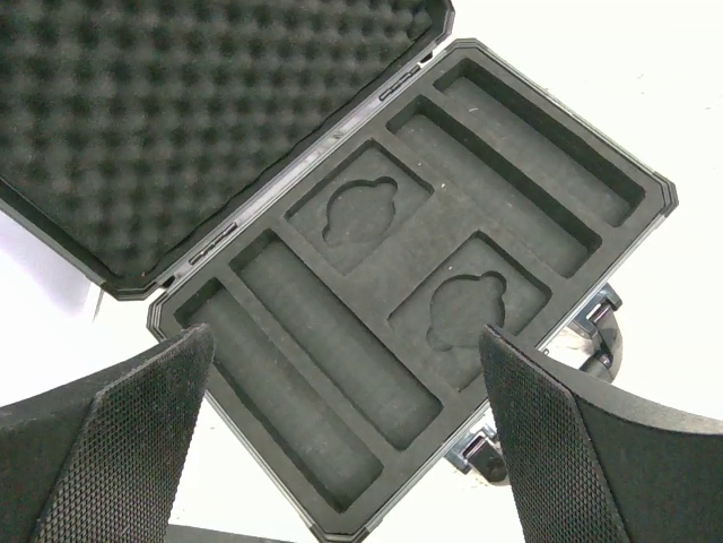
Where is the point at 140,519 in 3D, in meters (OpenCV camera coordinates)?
(-0.052, 0.056, 0.102)

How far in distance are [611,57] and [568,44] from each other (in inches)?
1.56

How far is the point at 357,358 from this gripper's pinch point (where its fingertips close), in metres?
0.156

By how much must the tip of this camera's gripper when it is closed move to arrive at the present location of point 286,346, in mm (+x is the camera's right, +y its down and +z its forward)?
(-45, 26, 139)

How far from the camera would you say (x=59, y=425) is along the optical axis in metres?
0.075

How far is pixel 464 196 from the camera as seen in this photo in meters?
0.312

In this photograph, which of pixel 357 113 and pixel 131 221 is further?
pixel 357 113

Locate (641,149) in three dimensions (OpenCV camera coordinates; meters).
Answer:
(0.234, -0.108, 0.371)

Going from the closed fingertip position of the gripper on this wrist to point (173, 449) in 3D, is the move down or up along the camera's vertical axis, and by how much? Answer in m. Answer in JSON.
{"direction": "down", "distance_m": 0.028}

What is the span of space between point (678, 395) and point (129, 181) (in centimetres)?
41.3

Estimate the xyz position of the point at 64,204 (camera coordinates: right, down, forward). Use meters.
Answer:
(-0.191, -0.046, 0.278)

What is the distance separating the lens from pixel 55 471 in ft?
0.243

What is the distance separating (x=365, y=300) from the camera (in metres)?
0.295

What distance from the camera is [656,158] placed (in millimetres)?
368

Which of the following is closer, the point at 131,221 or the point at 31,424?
the point at 31,424

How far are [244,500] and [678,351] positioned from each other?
1.106 feet

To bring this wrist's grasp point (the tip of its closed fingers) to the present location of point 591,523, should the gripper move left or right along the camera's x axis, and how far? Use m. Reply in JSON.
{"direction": "right", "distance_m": 0.047}

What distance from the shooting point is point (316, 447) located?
0.959ft

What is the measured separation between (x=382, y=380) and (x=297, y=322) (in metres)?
0.071

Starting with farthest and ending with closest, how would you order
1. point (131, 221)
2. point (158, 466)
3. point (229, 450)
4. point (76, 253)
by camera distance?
point (229, 450) > point (131, 221) > point (76, 253) > point (158, 466)

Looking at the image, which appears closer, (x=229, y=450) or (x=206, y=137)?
(x=206, y=137)

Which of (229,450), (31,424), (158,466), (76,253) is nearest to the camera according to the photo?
(31,424)

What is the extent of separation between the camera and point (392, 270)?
30.1 centimetres

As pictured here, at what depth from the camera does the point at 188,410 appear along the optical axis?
5.06 inches

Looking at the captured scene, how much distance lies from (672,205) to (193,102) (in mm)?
334

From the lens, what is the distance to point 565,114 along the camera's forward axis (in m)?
0.329

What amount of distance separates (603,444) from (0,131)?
0.323 meters
